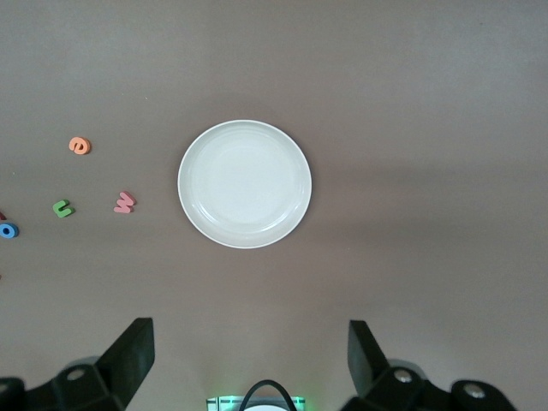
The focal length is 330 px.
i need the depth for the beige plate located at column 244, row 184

The beige plate located at column 244, row 184 sits about 51.5 centimeters away.

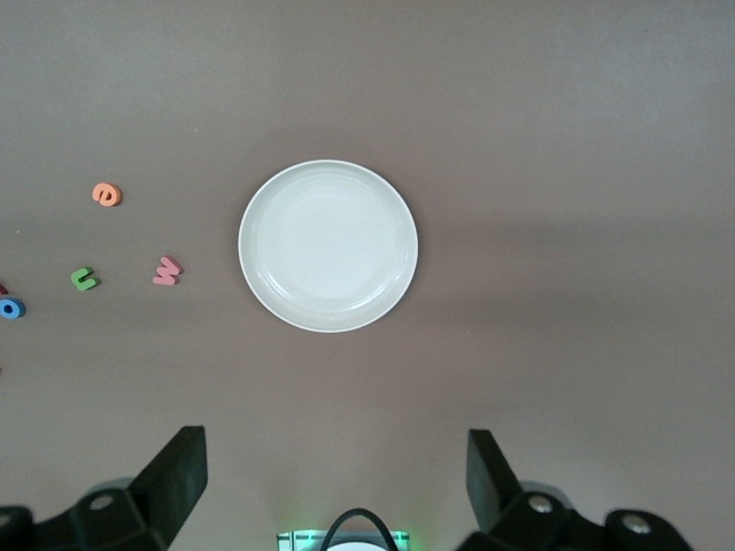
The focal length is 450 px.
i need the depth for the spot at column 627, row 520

The spot at column 627, row 520 sits about 9.7 centimeters away.

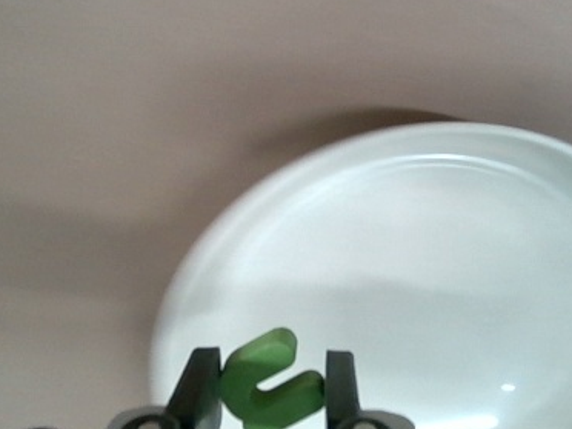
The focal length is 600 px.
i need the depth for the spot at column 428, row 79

The spot at column 428, row 79 sits about 20.4 centimeters away.

